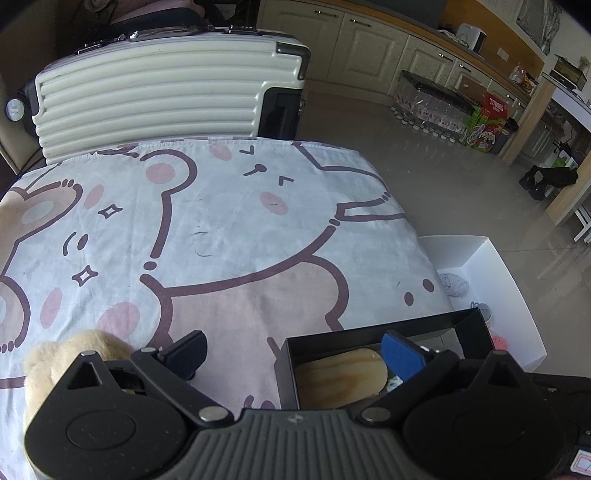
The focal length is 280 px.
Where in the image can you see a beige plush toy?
(74, 355)

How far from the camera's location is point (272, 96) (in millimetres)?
382

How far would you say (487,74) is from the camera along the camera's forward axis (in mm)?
1046

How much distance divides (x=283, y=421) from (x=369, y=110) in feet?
4.597

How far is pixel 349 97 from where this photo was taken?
1.185 m

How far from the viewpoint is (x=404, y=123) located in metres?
1.140

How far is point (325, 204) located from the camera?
37.5 cm

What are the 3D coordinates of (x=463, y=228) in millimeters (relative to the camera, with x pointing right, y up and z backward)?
(518, 127, -727)

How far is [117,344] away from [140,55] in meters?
0.389

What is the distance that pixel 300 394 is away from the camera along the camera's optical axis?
0.201 meters

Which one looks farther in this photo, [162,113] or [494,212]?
[494,212]

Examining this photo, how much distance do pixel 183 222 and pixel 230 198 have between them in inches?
2.85

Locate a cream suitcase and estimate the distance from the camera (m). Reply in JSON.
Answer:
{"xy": [148, 100], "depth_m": 0.325}

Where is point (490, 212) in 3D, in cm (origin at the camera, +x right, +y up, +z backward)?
(75.4, 21.8, -85.0)

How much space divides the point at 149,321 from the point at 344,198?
11.92 inches

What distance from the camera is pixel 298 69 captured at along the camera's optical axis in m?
0.348

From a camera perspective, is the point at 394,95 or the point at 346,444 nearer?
the point at 346,444

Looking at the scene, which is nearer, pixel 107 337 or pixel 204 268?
pixel 107 337

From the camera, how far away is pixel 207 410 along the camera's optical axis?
0.201 feet
